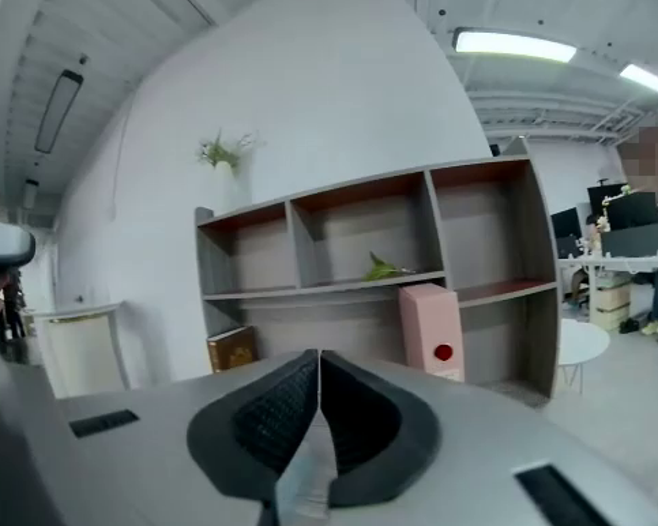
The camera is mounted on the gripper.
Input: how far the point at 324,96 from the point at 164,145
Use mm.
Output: ~884 mm
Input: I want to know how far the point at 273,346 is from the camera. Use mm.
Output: ~626 mm
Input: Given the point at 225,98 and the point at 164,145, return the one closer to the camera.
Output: the point at 225,98
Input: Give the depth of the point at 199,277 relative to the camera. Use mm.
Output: ~534 mm
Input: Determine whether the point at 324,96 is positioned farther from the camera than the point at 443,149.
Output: yep
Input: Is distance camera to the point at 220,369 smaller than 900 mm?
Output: yep
